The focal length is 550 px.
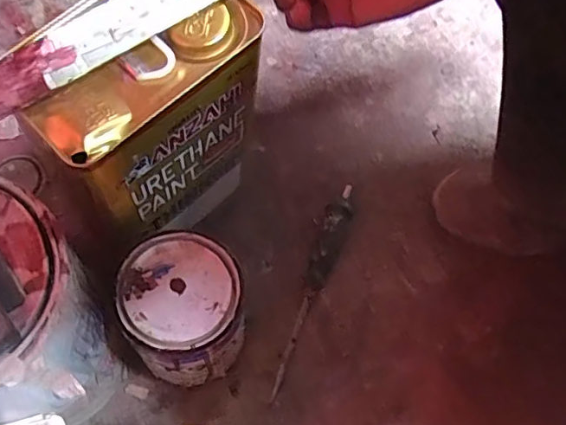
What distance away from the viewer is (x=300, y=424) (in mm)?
493

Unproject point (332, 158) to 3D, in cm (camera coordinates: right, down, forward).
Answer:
(5.0, -5.6, 62.2)

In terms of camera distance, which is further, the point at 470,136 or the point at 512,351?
the point at 470,136

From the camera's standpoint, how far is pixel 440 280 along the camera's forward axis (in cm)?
56.3

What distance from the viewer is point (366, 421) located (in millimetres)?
500

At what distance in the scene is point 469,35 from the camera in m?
0.68

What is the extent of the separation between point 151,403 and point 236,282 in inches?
6.74

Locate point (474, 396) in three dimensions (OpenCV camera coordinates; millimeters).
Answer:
(173, 171, 518)

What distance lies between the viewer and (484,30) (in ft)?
2.22

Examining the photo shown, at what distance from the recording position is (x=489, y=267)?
1.866 ft

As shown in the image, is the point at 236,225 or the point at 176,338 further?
the point at 236,225

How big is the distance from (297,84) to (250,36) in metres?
0.29

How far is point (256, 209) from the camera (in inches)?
23.05

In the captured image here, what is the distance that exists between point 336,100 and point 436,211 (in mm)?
171

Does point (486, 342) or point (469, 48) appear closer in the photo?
point (486, 342)

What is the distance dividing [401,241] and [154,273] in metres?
0.27

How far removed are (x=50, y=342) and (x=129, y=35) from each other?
20.3 centimetres

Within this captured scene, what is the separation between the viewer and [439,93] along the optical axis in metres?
0.65

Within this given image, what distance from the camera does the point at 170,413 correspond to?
0.49 meters

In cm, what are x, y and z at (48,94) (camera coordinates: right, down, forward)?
(-14.9, -7.4, 33.8)

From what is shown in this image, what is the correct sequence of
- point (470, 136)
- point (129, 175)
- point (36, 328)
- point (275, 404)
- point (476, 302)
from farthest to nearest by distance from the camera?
point (470, 136), point (476, 302), point (275, 404), point (129, 175), point (36, 328)

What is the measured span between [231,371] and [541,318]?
298 millimetres

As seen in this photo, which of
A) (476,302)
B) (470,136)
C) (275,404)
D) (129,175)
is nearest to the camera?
(129,175)
